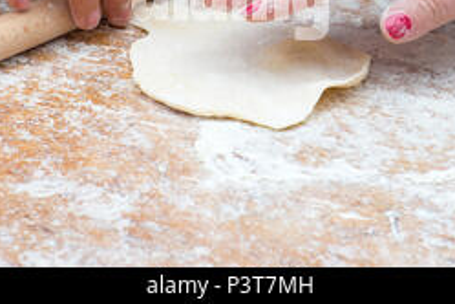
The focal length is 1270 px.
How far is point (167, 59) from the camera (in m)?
0.586
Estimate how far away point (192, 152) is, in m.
0.526
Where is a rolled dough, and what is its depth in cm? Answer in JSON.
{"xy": [236, 65], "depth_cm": 58.6}
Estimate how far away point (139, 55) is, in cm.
58.9
